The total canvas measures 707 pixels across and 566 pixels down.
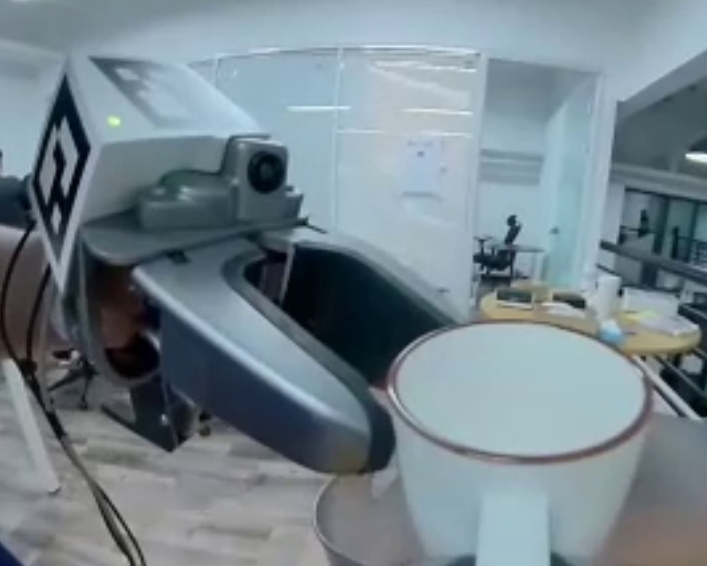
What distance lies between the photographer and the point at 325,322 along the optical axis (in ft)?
0.63

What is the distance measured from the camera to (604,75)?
2609 mm

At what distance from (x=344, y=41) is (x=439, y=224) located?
5.490 feet

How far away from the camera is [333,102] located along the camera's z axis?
329.1 centimetres

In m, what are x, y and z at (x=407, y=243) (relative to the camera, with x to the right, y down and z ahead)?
(0.425, -0.326, 3.277)

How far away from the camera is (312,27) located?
3233mm

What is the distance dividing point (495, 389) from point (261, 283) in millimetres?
103

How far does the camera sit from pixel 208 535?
1.43m

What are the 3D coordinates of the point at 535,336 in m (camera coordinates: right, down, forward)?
(0.059, 0.017, 0.121)

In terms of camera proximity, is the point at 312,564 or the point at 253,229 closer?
the point at 253,229

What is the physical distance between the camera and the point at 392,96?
10.381ft

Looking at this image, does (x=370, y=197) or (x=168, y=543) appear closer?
(x=168, y=543)

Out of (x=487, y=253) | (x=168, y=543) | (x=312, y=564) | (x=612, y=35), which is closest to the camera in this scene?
(x=312, y=564)

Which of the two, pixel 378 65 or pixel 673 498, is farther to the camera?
pixel 378 65

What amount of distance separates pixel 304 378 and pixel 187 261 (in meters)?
0.07

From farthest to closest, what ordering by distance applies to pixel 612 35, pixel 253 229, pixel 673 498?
pixel 612 35
pixel 673 498
pixel 253 229

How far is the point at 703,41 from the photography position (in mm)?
1454

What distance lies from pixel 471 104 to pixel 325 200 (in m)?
1.38

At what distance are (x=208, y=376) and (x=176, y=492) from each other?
1967mm

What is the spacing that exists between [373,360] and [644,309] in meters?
1.77

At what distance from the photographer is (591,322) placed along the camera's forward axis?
1.17m

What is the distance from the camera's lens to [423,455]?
0.10 metres

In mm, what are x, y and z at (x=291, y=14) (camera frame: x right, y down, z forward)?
(-635, -2191, 3263)
